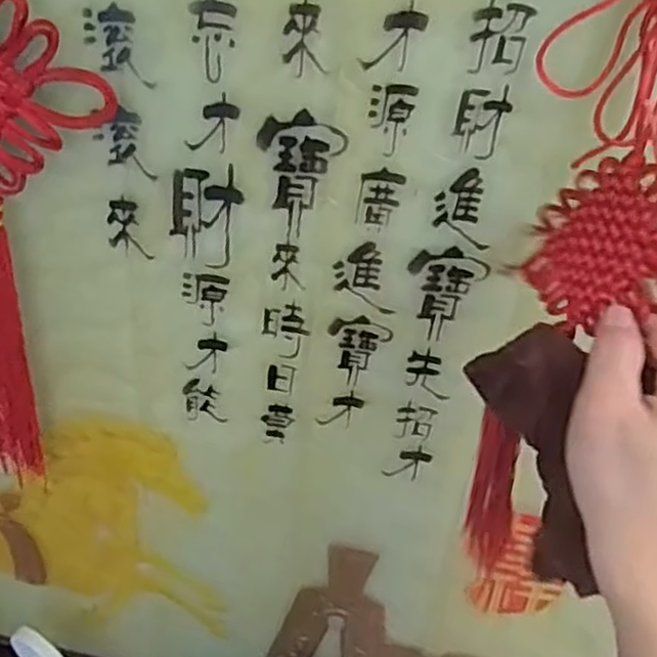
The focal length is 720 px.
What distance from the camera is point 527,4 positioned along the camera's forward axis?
398 mm

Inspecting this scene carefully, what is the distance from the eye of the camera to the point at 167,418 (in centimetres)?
61.1

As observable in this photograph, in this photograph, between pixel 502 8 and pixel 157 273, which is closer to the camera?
pixel 502 8

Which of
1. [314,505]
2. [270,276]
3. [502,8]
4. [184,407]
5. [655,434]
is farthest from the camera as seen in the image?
[314,505]

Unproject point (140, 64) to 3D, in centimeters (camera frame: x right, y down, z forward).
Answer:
(-11.8, -16.5, 42.4)

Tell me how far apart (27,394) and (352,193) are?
336 mm

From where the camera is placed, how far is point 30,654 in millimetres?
781

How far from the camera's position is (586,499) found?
1.210 feet

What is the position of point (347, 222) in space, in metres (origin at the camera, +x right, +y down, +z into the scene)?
(0.010, -0.073, 0.487)

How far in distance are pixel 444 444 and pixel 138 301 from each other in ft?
0.860

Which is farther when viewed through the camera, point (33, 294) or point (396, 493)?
point (396, 493)

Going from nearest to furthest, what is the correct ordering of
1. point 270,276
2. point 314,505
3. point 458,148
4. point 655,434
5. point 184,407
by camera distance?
1. point 655,434
2. point 458,148
3. point 270,276
4. point 184,407
5. point 314,505

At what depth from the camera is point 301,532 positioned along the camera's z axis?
69.4 cm

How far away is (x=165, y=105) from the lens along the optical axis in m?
0.440

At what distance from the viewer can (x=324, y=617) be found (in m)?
0.761

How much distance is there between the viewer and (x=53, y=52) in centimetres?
41.8

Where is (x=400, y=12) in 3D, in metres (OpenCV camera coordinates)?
(0.038, -0.178, 0.401)

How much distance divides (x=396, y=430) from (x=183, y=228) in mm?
235

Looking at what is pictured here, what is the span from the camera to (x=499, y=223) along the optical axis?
1.570 ft

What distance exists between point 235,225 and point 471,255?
6.18 inches

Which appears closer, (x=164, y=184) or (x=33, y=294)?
(x=164, y=184)

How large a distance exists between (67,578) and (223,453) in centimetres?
28.7

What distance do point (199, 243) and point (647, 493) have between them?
30.1cm
